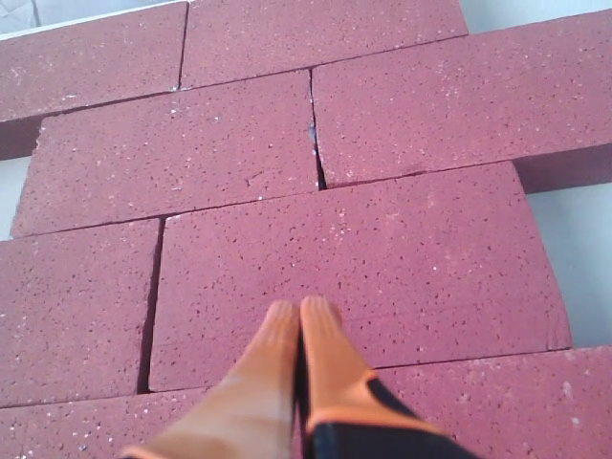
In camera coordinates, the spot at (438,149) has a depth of 32 centimetres.
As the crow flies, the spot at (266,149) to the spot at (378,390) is 29 centimetres.
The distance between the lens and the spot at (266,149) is 36 centimetres.
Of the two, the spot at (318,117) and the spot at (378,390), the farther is the spot at (318,117).
